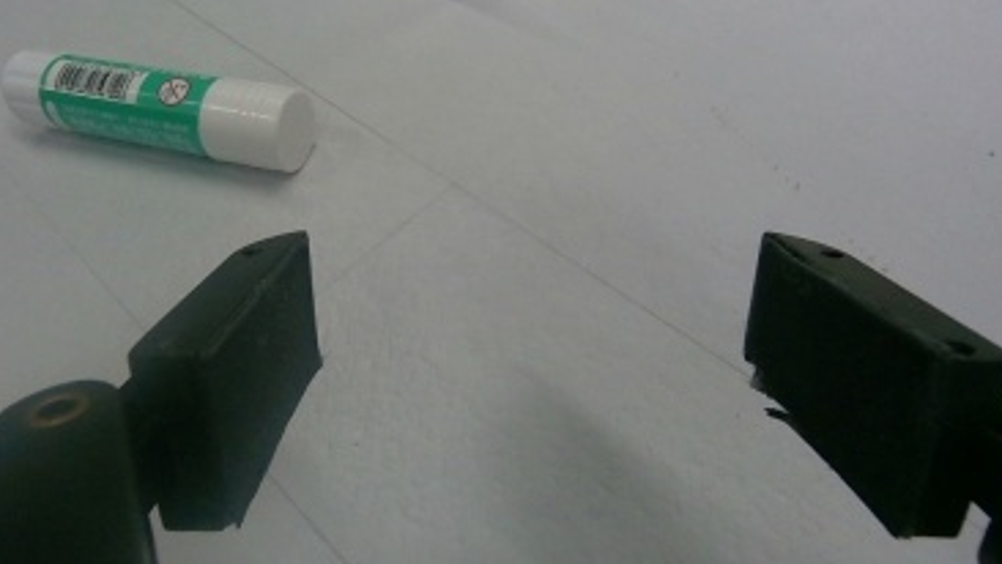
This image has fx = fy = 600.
the glue stick located at x=231, y=119 width, estimated: 2.3 cm.
physical length of the glue stick located at x=231, y=119: 9.8 cm.
